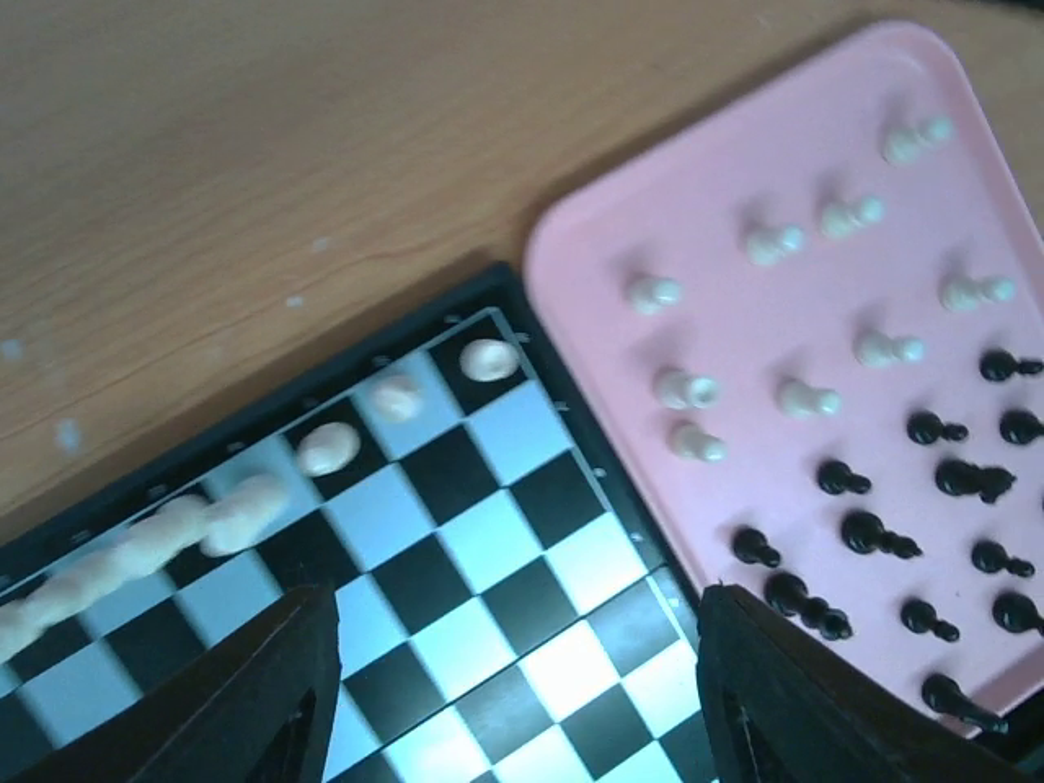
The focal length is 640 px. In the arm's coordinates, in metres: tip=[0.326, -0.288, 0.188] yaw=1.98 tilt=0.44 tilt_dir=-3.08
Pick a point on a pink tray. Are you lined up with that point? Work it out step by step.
Pink tray: pixel (800, 142)
Going straight down, the gripper lands at: (456, 475)
Gap right in the image ~ 0.153 m
Gap up in the image ~ 0.143 m
Image right, in the arm's axes = (cos(yaw), sin(yaw)) = (cos(1.98), sin(1.98)) = (-0.398, 0.917)
Image up, in the arm's axes = (-sin(yaw), cos(yaw)) = (-0.917, -0.398)
Move = gap right * image right + gap up * image up = 0.153 * (-0.398, 0.917) + 0.143 * (-0.917, -0.398) = (-0.192, 0.083) m
Goal = tip + move = (0.326, -0.288) + (-0.192, 0.083) = (0.134, -0.205) m
Distance to move = sqrt((-0.192)**2 + 0.083**2) = 0.209 m
Lined up (within 0.02 m)? 0.209 >= 0.02, so no
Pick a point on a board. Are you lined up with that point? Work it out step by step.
Board: pixel (516, 632)
Going straight down, the gripper lands at: (456, 475)
Gap right in the image ~ 0.024 m
Gap up in the image ~ -0.064 m
Image right, in the arm's axes = (cos(yaw), sin(yaw)) = (cos(1.98), sin(1.98)) = (-0.398, 0.917)
Image up, in the arm's axes = (-sin(yaw), cos(yaw)) = (-0.917, -0.398)
Move = gap right * image right + gap up * image up = 0.024 * (-0.398, 0.917) + (-0.064) * (-0.917, -0.398) = (0.049, 0.047) m
Goal = tip + move = (0.326, -0.288) + (0.049, 0.047) = (0.375, -0.241) m
Distance to move = sqrt(0.049**2 + 0.047**2) = 0.068 m
Lined up (within 0.02 m)? 0.068 >= 0.02, so no
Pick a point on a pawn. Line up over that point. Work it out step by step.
Pawn: pixel (990, 558)
Going straight down, the gripper lands at: (456, 475)
Gap right in the image ~ 0.253 m
Gap up in the image ~ -0.047 m
Image right, in the arm's axes = (cos(yaw), sin(yaw)) = (cos(1.98), sin(1.98)) = (-0.398, 0.917)
Image up, in the arm's axes = (-sin(yaw), cos(yaw)) = (-0.917, -0.398)
Move = gap right * image right + gap up * image up = 0.253 * (-0.398, 0.917) + (-0.047) * (-0.917, -0.398) = (-0.058, 0.251) m
Goal = tip + move = (0.326, -0.288) + (-0.058, 0.251) = (0.268, -0.037) m
Distance to move = sqrt((-0.058)**2 + 0.251**2) = 0.258 m
Lined up already (within 0.02 m)? 0.258 >= 0.02, so no
